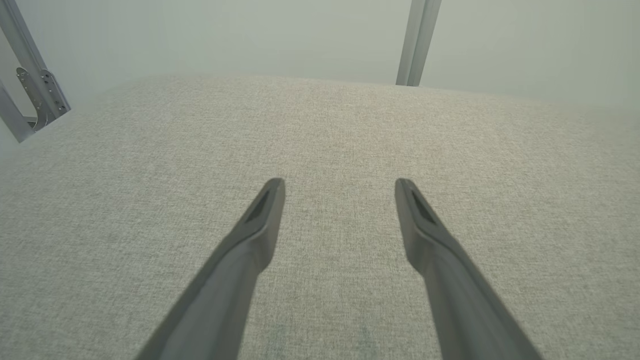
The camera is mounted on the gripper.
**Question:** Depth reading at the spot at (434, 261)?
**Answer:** 72 millimeters

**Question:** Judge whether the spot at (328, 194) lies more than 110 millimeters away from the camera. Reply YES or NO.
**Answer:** YES

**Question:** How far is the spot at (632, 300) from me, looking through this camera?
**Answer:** 166 millimeters

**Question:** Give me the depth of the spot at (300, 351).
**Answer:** 151 millimeters

